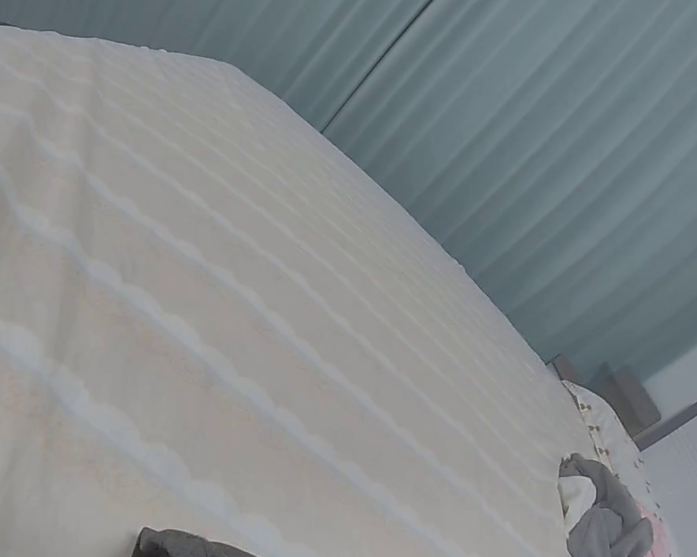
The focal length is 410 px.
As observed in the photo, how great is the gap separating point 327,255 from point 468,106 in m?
1.182

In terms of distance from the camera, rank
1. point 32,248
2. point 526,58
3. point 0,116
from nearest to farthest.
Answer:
point 32,248, point 0,116, point 526,58

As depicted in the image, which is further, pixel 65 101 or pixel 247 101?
pixel 247 101

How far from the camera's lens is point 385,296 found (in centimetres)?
53.9

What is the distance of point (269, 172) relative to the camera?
57.0 cm

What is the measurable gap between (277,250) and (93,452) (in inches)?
11.17

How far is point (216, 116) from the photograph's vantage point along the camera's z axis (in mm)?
614

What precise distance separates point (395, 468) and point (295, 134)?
2.619ft

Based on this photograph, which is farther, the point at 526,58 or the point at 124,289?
the point at 526,58

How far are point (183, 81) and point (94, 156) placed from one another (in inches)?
17.74

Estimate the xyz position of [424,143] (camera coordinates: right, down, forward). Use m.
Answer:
(0.277, -0.468, 1.482)

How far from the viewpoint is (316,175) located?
0.758 meters

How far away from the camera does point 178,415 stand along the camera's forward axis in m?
0.178

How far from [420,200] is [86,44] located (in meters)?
1.226

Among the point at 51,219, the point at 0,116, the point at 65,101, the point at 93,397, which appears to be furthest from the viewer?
the point at 65,101

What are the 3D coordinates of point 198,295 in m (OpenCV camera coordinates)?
(-0.097, 0.009, 0.257)

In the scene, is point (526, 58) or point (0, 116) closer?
point (0, 116)

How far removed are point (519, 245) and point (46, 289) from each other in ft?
5.345

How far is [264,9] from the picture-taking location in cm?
135.8

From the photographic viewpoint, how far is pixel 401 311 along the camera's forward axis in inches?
21.57

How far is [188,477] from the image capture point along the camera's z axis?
15.8 centimetres

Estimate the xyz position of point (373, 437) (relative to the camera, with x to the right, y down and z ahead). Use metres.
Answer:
(0.023, 0.116, 0.300)

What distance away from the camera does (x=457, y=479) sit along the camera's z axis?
35.9 cm
